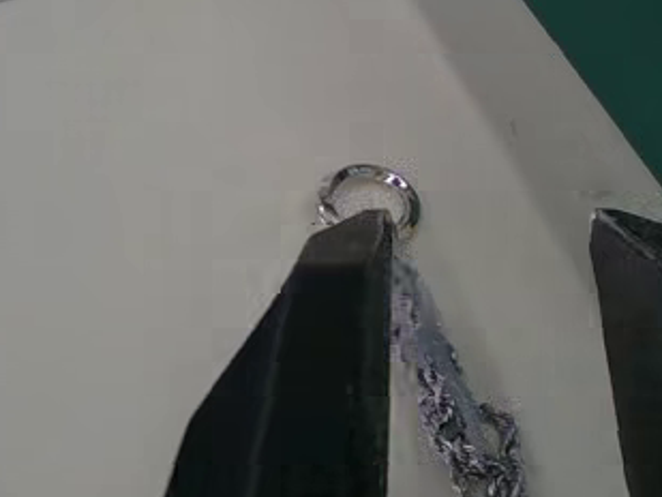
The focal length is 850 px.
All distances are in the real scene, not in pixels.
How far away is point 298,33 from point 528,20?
5.6 centimetres

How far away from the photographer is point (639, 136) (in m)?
0.16

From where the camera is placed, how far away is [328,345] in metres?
0.07

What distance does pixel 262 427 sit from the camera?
0.220 ft

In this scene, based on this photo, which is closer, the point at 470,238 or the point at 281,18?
the point at 470,238

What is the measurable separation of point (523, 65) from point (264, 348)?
5.28 inches

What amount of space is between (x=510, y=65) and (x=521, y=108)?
13 mm

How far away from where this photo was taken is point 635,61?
0.15m

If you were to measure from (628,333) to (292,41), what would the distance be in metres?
0.14

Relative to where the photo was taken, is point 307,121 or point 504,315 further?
point 307,121

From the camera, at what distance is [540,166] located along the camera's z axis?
17.3 centimetres

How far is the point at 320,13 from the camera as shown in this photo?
20.7 centimetres

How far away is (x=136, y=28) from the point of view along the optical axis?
0.702ft

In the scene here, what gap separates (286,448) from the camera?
65 millimetres

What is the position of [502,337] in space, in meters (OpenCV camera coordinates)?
(0.031, 0.016, 0.153)

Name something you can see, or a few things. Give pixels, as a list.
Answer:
- thin silver chain [450, 448]

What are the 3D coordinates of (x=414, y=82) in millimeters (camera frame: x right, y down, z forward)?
(19, -38, 191)

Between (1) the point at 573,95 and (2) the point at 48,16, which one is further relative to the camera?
(2) the point at 48,16
